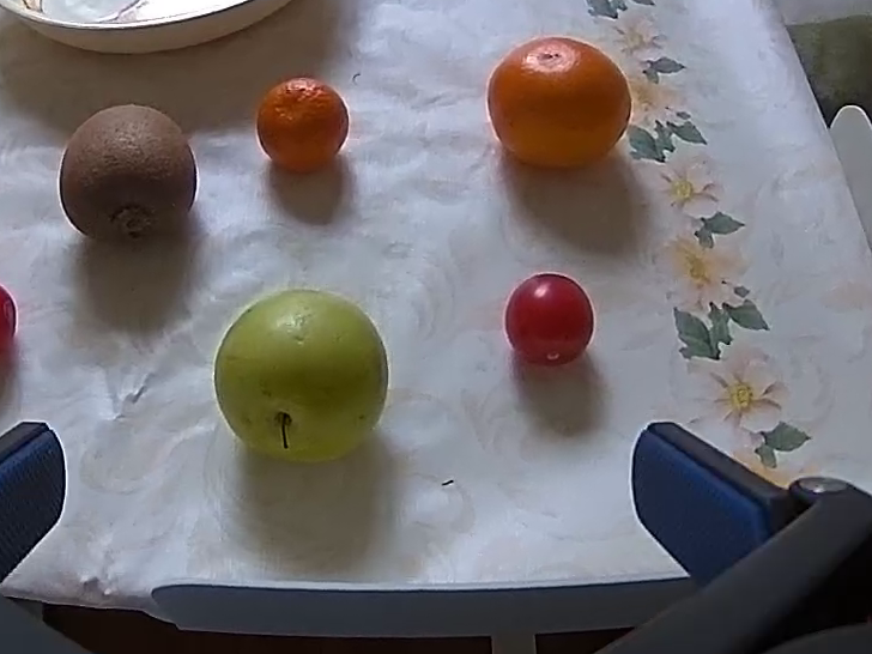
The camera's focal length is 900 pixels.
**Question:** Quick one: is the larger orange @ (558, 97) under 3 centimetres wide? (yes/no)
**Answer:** No.

